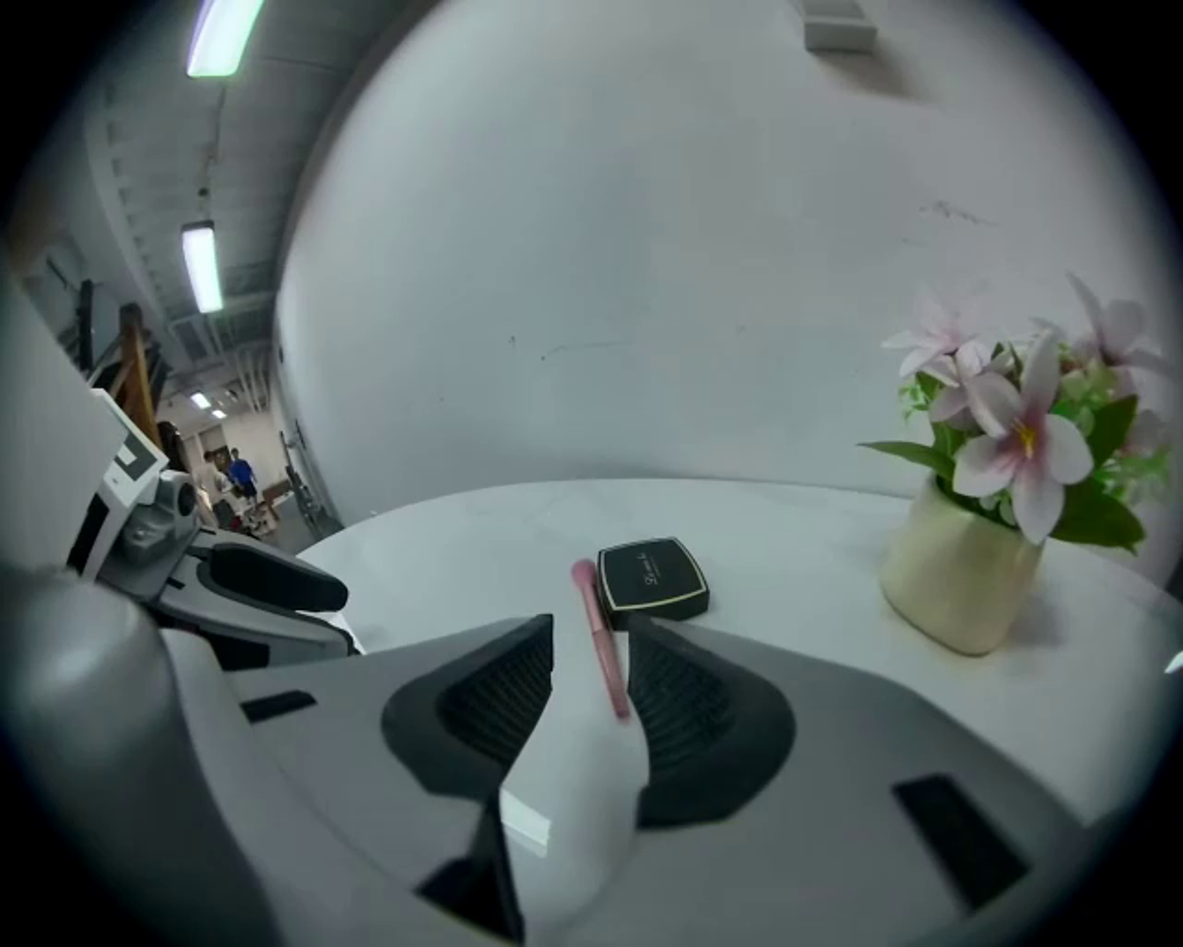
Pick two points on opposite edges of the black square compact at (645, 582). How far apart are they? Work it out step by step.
Physical size ≈ 6.8 cm
Edge pixels: (597, 590), (703, 574)
Size in pixels = √((703 - 597)² + (590 - 574)²) = 107 px
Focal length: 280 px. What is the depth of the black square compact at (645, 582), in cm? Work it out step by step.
Depth = focal length × physical size / size in pixels = 280 × 6.8 / 107 = 17.8 cm
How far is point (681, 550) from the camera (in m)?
0.190
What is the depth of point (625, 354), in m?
0.323
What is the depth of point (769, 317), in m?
0.233
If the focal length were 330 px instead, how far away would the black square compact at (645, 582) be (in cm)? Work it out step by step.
Depth = focal length × physical size / size in pixels = 330 × 6.8 / 107 = 21.0 cm
